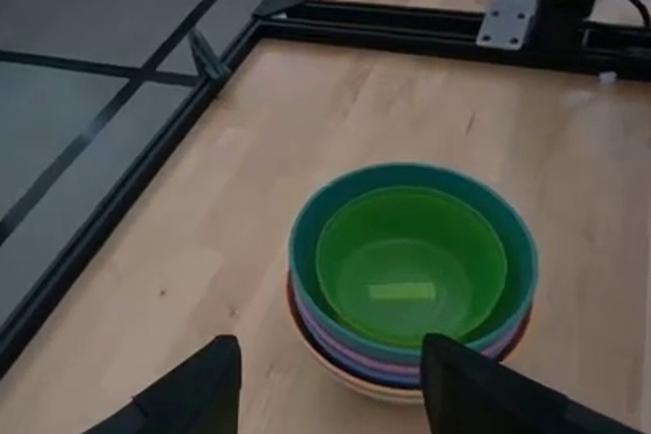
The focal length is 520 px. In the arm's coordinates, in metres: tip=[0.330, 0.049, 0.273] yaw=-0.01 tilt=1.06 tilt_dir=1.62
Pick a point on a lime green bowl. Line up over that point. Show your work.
Lime green bowl: pixel (409, 269)
Going straight down, the gripper lands: below the picture
Error right in the picture ≈ 0.055 m
Error up in the picture ≈ 0.184 m
Picture right, in the arm's axes = (cos(yaw), sin(yaw)) = (cos(-0.01), sin(-0.01)) = (1.000, -0.010)
Picture up, in the arm's axes = (-sin(yaw), cos(yaw)) = (0.010, 1.000)
Move = error right × picture right + error up × picture up = 0.055 × (1.000, -0.010) + 0.184 × (0.010, 1.000) = (0.057, 0.183) m
Target = tip + move = (0.330, 0.049) + (0.057, 0.183) = (0.387, 0.232) m
Length of the move = √(0.057² + 0.183²) = 0.192 m
Lined up before moving (within 0.02 m)? 0.192 ≥ 0.02, so no
